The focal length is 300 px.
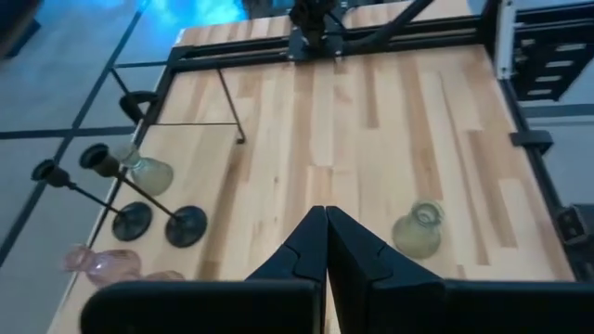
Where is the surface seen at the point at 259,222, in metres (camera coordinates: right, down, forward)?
(-0.068, 0.091, 0.521)

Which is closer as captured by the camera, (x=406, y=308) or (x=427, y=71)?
(x=406, y=308)

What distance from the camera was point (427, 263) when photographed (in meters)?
0.44

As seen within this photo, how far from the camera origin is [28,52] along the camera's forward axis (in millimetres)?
2714

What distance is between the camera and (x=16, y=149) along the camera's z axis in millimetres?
2071

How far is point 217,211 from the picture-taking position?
54.6 cm

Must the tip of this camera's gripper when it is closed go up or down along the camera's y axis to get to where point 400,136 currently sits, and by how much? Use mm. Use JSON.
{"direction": "up", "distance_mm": 80}

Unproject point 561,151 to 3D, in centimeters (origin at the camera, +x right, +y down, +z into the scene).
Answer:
(124.6, -8.5, 140.8)

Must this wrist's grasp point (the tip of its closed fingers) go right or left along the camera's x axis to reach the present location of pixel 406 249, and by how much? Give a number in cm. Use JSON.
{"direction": "right", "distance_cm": 14.9}

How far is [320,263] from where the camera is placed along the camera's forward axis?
66 millimetres

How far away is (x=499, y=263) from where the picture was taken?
421mm

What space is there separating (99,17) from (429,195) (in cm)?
349.8

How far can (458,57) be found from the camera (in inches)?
25.37

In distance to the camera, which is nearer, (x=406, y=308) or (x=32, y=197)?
(x=406, y=308)

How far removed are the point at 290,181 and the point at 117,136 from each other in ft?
6.01

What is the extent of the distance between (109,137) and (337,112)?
1880 mm

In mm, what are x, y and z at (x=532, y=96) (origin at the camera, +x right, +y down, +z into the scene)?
(585, -182, 746)

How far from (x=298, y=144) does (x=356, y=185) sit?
0.477 feet

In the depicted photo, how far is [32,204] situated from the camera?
179.7cm

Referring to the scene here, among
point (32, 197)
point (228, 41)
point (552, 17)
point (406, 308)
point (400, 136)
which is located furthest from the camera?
point (32, 197)

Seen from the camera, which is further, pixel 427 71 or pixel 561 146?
pixel 561 146

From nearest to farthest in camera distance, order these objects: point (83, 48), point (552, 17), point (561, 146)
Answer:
point (552, 17) < point (561, 146) < point (83, 48)

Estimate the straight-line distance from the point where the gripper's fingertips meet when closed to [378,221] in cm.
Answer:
39.9

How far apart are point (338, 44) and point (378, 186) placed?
1.192 ft

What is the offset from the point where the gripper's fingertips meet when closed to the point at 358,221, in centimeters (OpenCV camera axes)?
(8.7, 6.5, 38.2)

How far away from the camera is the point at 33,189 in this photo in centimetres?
185.7

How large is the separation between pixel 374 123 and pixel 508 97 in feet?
0.84
